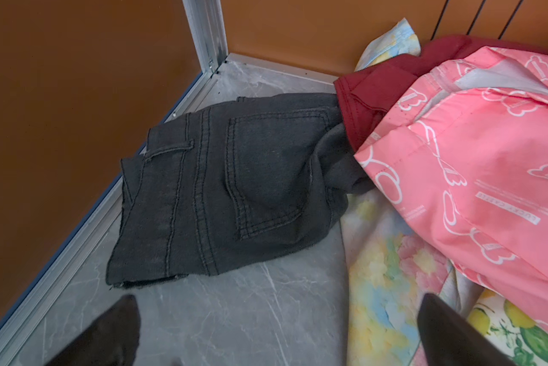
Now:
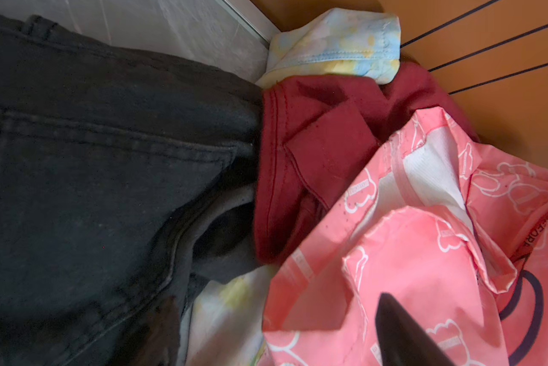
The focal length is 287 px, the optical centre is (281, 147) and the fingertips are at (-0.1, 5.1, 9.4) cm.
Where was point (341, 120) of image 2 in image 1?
[383, 73]
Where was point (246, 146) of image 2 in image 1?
[333, 108]
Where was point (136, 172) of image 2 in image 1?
[283, 127]
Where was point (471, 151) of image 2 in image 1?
[542, 59]
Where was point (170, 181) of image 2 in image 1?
[298, 129]
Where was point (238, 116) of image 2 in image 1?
[324, 96]
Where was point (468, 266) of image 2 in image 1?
out of view
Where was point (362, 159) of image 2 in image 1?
[409, 86]
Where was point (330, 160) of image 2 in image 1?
[383, 92]
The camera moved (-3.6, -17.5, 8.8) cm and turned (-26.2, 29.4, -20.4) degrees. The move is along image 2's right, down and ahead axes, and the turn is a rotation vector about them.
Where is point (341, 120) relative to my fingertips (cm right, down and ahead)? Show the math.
Same point in image 1: (383, 73)
Lens distortion: small
With the camera's turn undone = (383, 73) rotated by (26.2, -29.4, 20.4) degrees = (286, -62)
Shift in y = -62 - 120 = -182 px
Pixels from centre = -62 - 147 = -209 px
Depth = (focal length * move down - pixels from centre * move ahead) / shift = (287 * (-17.5) - (-209) * 8.8) / (-182) = (-5022.5 - (-1839.2)) / (-182) = -3183.3 / (-182) = 17.5 cm
Right of the camera: about 3.7 cm
Down from the camera: about -1.5 cm
From the fingertips = (right, down, depth) - fingertips = (3.7, -1.5, 17.5) - (-0.1, 5.1, 9.4) = (3.8, -6.6, 8.1) cm
Would the fingertips close on that exact spot? no
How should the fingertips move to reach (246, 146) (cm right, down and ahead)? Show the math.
Same point in image 1: (333, 108)
Lens distortion: small
With the camera's turn undone = (333, 108) rotated by (26.2, -29.4, 20.4) degrees = (219, -52)
Shift in y = -52 - 146 = -198 px
Pixels from centre = -52 - 147 = -199 px
Depth = (focal length * move down - pixels from centre * move ahead) / shift = (287 * (-17.5) - (-199) * 8.8) / (-198) = (-5022.5 - (-1751.2)) / (-198) = -3271.3 / (-198) = 16.5 cm
Right of the camera = (x - centre x) * depth / focal length = (246 - 281) * 16.5 / 287 = -2.0 cm
Down from the camera = (y - centre y) * depth / focal length = (146 - 147) * 16.5 / 287 = -0.1 cm
From the fingertips = (right, down, depth) - fingertips = (-2.0, -0.1, 16.5) - (-0.1, 5.1, 9.4) = (-1.9, -5.2, 7.1) cm
Would the fingertips close on that exact spot? no
